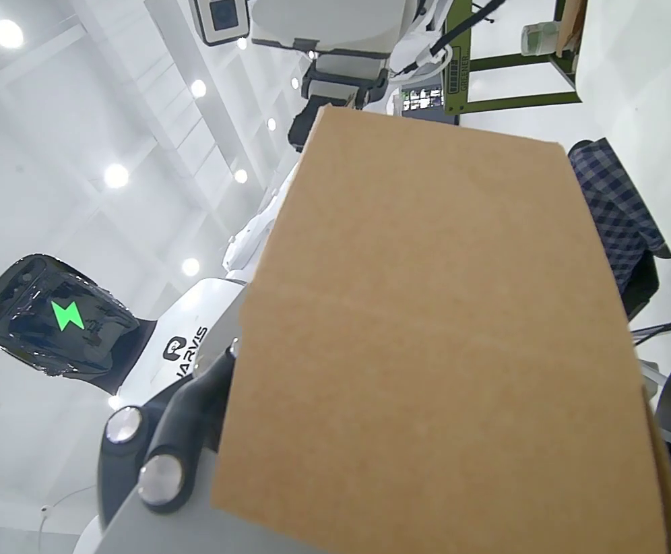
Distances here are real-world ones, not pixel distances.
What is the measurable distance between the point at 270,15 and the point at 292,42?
0.02m

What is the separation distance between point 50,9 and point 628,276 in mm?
4624

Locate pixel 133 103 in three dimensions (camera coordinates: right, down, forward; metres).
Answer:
(-2.330, -2.009, 3.295)

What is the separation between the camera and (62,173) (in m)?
2.76

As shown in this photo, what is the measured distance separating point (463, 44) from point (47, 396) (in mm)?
4070

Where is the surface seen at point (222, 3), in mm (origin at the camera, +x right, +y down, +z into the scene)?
(-71, -175, 181)

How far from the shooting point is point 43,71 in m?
2.51

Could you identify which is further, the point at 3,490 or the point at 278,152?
the point at 278,152

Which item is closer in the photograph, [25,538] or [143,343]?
[143,343]

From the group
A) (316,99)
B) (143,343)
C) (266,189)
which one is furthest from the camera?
(266,189)

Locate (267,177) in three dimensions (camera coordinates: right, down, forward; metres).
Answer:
(-1.098, -1.630, 5.043)

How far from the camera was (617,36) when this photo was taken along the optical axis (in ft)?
1.11

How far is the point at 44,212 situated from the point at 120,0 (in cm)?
245.2

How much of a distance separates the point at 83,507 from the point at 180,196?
3722mm

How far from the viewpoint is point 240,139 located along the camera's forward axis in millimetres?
4317

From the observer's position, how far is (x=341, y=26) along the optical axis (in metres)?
0.11

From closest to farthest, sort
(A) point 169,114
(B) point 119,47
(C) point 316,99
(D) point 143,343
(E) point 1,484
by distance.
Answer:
(C) point 316,99, (D) point 143,343, (E) point 1,484, (B) point 119,47, (A) point 169,114

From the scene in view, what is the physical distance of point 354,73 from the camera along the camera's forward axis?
0.567 ft

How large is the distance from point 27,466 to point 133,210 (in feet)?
9.01

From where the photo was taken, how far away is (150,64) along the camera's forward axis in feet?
10.74

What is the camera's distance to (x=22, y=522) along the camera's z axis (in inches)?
102.92

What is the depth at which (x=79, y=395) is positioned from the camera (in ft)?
9.96
